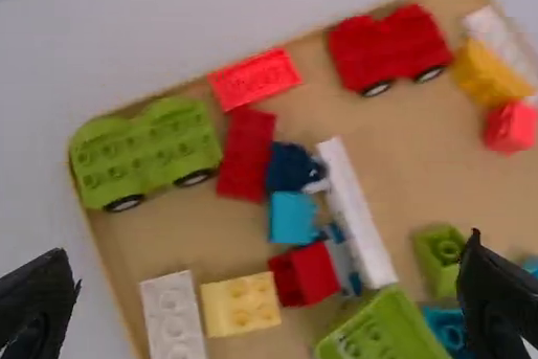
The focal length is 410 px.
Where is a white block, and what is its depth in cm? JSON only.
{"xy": [173, 327], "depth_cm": 25.4}
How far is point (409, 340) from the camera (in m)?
0.251
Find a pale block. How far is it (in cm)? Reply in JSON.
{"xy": [242, 304], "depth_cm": 25.8}
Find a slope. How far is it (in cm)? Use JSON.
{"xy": [491, 75], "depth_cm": 31.9}
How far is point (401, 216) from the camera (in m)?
0.306
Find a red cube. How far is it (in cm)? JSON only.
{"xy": [512, 129], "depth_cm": 30.4}
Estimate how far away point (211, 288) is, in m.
0.261
